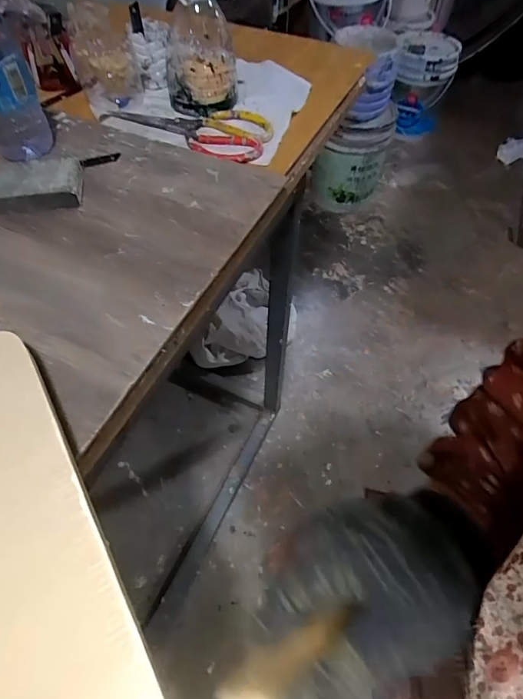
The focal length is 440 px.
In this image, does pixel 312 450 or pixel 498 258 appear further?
pixel 498 258

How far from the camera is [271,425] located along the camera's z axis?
1255 millimetres

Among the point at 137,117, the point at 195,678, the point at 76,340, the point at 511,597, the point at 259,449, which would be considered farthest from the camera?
the point at 259,449

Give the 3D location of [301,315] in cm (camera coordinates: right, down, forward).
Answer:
(13.9, -11.8, 151.0)

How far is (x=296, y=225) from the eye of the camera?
0.730 meters

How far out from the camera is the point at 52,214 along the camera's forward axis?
18.58 inches

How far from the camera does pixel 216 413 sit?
4.192 ft

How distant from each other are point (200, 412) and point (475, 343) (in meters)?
0.857

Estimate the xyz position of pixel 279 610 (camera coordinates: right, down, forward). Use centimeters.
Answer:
(4.2, 58.6, 100.8)

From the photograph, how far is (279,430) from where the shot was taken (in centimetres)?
126.1

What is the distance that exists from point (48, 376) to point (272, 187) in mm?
324

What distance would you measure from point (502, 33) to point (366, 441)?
80.04 inches

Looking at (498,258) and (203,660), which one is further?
(498,258)

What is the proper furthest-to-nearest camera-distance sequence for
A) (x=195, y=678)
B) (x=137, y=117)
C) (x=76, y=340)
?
1. (x=195, y=678)
2. (x=137, y=117)
3. (x=76, y=340)

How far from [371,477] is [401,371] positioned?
0.356 metres

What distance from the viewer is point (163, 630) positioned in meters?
0.953

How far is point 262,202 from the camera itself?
0.493 metres

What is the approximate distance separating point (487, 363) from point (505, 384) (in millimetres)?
1131

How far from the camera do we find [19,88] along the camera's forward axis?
47.1 cm

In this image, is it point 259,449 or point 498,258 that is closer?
point 259,449

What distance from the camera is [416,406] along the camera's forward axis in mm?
1285

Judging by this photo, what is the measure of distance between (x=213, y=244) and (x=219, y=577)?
865 mm

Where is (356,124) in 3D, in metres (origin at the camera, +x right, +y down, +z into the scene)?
(0.327, -0.771, 1.470)
